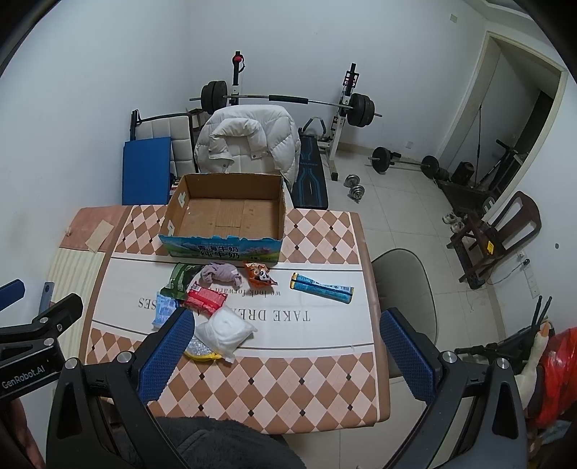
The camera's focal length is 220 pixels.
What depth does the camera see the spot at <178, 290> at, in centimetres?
About 50.4 cm.

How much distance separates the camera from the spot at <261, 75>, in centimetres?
About 160.3 cm.

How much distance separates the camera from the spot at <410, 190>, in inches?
It's roughly 82.5 in from the lens.

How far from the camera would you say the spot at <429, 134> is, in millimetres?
Depth: 2044 mm.

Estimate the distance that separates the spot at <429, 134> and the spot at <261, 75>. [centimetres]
Just about 201.9 cm.

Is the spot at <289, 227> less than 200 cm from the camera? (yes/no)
yes

